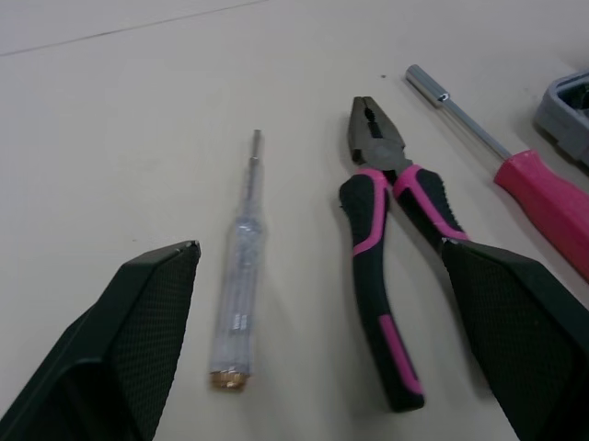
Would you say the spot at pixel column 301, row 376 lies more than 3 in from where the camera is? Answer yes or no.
yes

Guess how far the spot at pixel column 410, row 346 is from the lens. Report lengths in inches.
5.5 in

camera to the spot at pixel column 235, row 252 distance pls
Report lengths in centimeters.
16.2 cm

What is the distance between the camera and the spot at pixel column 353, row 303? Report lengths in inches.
5.9 in

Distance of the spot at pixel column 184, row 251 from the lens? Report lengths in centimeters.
9.1 cm

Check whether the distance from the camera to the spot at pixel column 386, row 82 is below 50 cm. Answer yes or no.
yes

